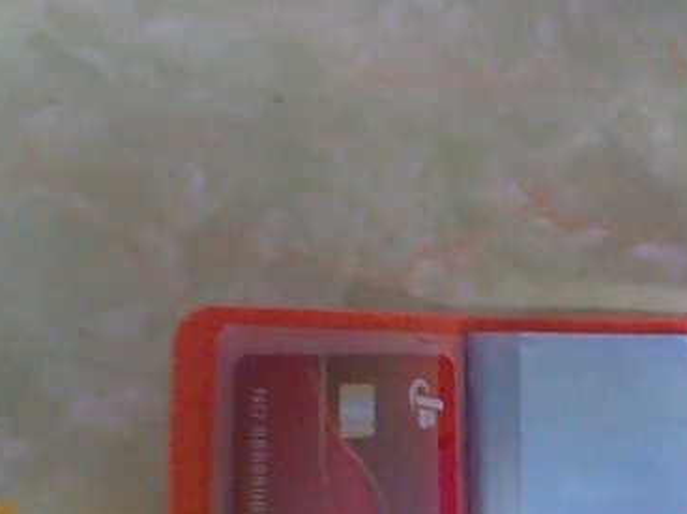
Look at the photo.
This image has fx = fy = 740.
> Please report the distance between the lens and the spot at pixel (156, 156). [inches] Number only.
6.8
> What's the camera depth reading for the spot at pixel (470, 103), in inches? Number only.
7.6
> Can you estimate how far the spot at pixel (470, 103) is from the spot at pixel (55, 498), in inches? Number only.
5.4
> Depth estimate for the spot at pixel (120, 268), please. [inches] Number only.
6.6
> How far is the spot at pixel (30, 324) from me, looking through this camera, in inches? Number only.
6.3
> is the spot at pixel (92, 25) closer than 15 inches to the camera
Yes.
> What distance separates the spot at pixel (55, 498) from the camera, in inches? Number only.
6.1
